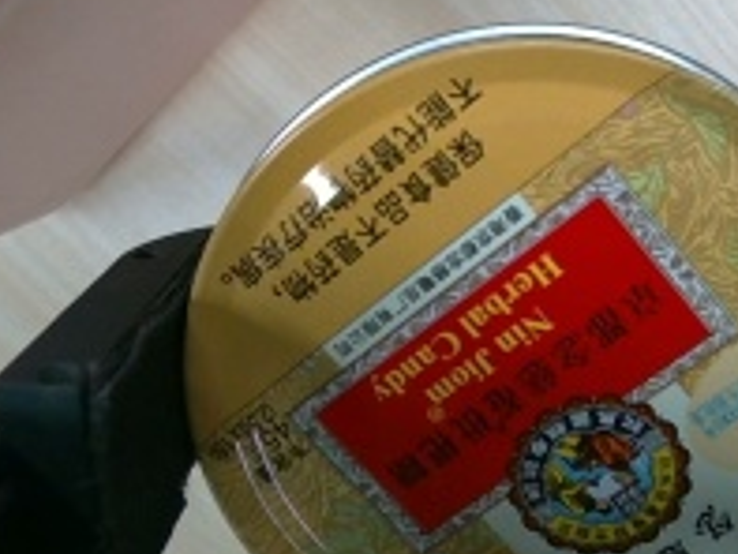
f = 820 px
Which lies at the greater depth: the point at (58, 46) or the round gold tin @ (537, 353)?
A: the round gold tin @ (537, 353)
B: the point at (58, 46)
B
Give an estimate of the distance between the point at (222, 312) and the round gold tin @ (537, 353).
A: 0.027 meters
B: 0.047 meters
A
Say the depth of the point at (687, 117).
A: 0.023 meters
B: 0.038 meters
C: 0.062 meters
C
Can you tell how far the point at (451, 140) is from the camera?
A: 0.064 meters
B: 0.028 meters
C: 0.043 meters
A
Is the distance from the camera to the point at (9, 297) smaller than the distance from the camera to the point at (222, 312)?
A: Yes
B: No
B
